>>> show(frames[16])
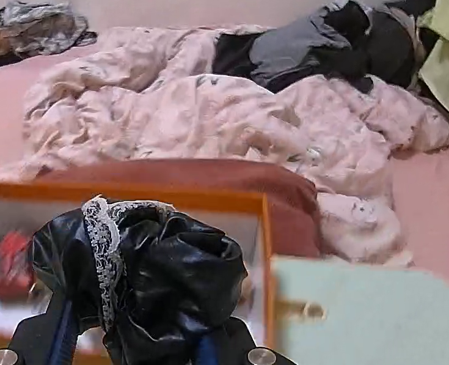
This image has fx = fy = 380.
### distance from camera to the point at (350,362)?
approximately 23.3 cm

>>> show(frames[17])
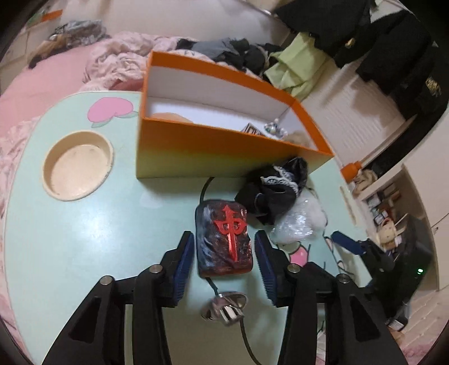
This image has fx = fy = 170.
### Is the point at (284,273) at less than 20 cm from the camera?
yep

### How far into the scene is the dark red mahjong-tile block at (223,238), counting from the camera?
approximately 11.7 cm

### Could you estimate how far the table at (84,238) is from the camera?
approximately 9.2 cm

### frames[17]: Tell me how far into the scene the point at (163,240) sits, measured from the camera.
approximately 12.1 cm

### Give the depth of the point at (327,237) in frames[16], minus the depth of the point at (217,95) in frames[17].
27.6 cm

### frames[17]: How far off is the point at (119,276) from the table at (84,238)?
approximately 3.8 cm

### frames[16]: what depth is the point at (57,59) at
approximately 122.5 cm

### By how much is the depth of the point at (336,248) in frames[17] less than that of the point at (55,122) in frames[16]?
40.2 cm

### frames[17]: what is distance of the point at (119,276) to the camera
approximately 9.3 cm

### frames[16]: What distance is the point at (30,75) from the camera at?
approximately 110.8 cm

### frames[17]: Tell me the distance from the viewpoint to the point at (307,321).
approximately 4.4 cm

